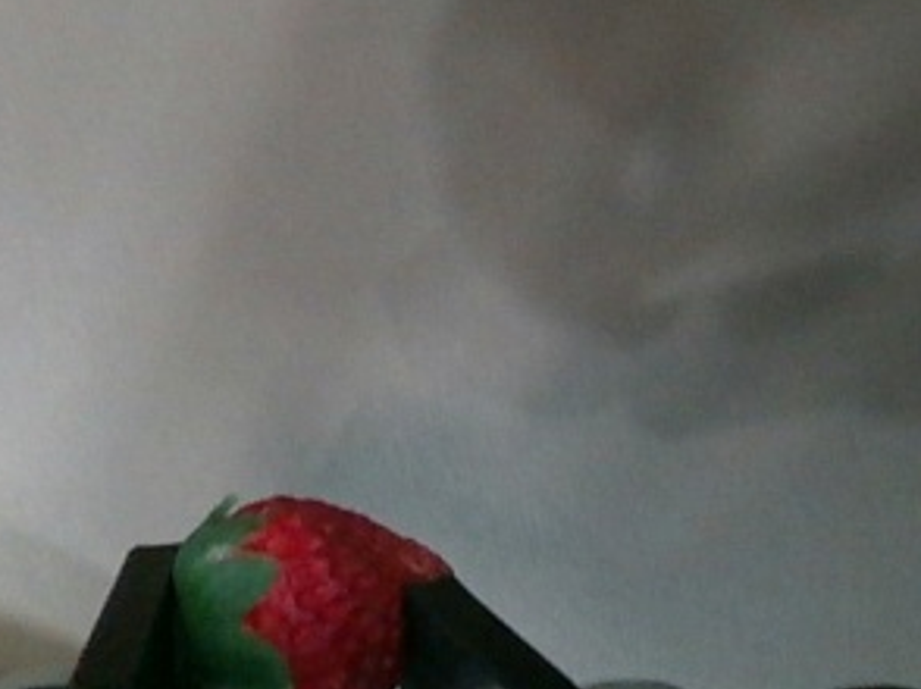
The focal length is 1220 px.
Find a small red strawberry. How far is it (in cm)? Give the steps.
Pixel: (292, 584)
Endpoints: (176, 590), (395, 683)
Apparent size = sqrt((395 - 176)^2 + (683 - 590)^2) = 238 px
True size ≈ 2.7 cm
Distance from the camera = focal length * true size / apparent size = 1220 * 2.7 / 238 = 13.8 cm
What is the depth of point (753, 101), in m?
0.143
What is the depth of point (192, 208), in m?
0.190
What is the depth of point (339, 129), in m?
0.170
